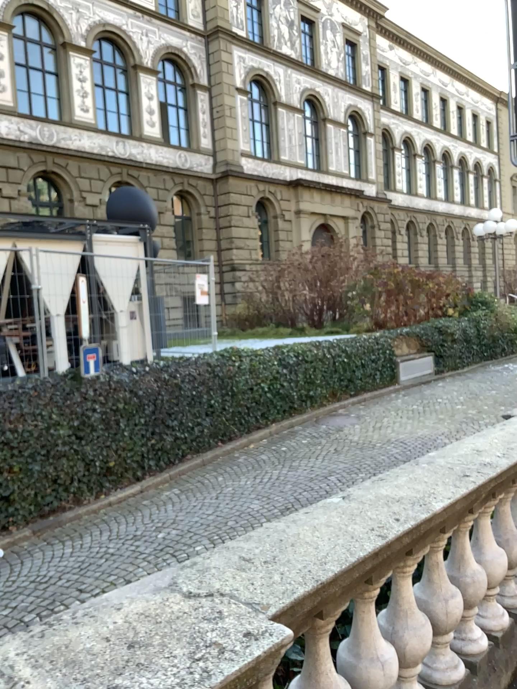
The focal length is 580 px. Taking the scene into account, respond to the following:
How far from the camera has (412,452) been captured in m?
2.39

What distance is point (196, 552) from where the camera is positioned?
1453mm

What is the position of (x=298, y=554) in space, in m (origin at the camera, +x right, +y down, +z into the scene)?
(0.10, 0.54, 1.42)

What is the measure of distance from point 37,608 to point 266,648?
0.49 m

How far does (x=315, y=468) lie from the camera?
2.18 meters

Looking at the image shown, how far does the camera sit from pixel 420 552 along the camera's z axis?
1910 millimetres

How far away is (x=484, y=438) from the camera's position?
257cm

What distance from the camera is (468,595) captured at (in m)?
2.45

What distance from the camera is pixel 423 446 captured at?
8.16 feet

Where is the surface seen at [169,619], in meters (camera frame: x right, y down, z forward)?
(-0.17, 0.56, 1.14)

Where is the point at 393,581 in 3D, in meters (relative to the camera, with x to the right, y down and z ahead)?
(0.46, 0.83, 1.95)

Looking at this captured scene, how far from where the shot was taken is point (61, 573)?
4.56 feet

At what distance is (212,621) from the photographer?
113 cm

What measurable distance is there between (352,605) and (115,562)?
799 mm
